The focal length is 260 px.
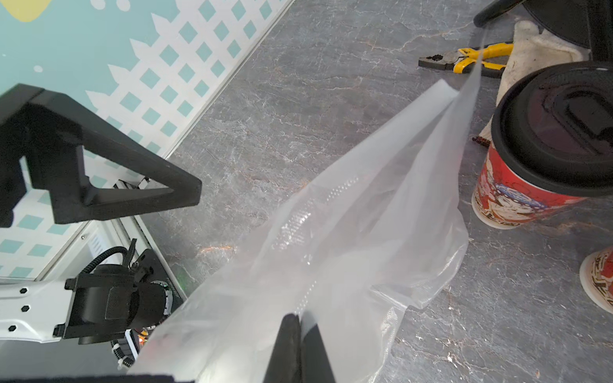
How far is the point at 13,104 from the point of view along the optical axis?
0.105m

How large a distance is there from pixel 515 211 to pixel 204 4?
625 millimetres

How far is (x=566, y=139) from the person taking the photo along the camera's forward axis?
0.542 ft

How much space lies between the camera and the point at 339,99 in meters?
0.459

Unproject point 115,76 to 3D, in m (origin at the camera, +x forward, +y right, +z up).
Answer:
(0.484, -0.362, 0.203)

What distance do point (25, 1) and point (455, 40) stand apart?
0.648 meters

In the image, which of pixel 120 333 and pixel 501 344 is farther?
pixel 120 333

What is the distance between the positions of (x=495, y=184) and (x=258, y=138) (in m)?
0.374

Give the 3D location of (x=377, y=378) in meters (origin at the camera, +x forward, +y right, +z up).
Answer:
(0.311, 0.082, -0.202)

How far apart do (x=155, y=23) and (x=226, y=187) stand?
12.79 inches

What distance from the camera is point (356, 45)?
0.484 meters

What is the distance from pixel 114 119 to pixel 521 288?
701 mm

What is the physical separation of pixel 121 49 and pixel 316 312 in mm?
587

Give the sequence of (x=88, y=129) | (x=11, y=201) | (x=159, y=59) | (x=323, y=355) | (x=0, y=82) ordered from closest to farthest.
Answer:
1. (x=323, y=355)
2. (x=11, y=201)
3. (x=88, y=129)
4. (x=0, y=82)
5. (x=159, y=59)

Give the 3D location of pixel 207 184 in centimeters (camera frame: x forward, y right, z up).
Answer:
(50.0, -19.1, 1.3)

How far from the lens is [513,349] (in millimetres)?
282

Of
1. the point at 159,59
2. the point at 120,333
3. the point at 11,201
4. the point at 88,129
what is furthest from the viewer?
the point at 159,59

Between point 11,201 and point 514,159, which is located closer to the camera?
point 11,201

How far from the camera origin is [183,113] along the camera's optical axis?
613 mm

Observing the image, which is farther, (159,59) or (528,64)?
(159,59)

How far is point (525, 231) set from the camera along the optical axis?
1.021 feet

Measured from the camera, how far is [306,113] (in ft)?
1.550

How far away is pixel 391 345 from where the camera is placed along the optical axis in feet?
1.033
